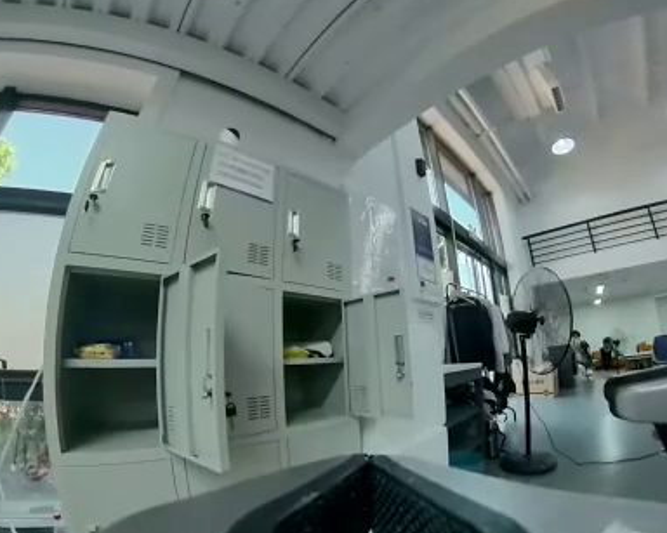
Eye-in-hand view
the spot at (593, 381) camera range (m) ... 3.33
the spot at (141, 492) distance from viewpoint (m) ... 0.39
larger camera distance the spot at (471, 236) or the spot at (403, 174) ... spot at (471, 236)
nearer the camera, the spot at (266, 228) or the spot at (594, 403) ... spot at (266, 228)
